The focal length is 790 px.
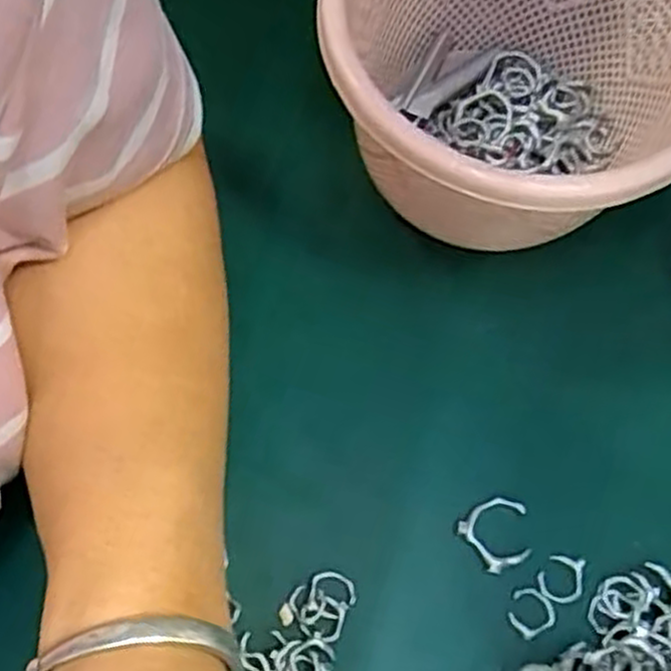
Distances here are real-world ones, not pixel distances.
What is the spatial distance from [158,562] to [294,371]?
0.152 metres

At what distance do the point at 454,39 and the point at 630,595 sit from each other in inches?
10.01

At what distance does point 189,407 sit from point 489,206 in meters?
0.122

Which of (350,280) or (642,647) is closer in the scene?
(642,647)

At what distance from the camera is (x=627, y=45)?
0.345 m

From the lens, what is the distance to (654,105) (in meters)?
0.327

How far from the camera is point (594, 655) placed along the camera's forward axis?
279 millimetres

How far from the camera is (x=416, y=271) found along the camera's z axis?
0.357 meters

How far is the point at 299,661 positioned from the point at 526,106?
25.5 centimetres

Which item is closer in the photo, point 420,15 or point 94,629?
point 94,629

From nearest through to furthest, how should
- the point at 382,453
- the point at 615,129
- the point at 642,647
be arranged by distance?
the point at 642,647
the point at 382,453
the point at 615,129

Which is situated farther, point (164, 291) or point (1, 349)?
point (164, 291)

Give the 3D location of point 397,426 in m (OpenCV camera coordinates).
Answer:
(0.025, 0.038, 0.321)

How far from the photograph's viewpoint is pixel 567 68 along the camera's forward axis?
1.209 feet

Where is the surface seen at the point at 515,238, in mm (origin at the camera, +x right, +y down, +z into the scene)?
(71, -37, 319)

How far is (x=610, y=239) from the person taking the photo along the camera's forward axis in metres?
0.364

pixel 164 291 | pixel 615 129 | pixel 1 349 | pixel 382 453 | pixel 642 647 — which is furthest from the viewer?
pixel 615 129

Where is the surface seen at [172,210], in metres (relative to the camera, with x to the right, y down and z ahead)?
(-0.052, -0.038, 0.251)

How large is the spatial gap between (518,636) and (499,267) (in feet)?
0.508

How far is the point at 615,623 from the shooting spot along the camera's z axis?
0.289 meters

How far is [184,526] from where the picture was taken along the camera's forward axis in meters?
0.205

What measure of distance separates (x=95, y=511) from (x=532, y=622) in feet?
0.580

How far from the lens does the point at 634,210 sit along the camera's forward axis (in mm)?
363
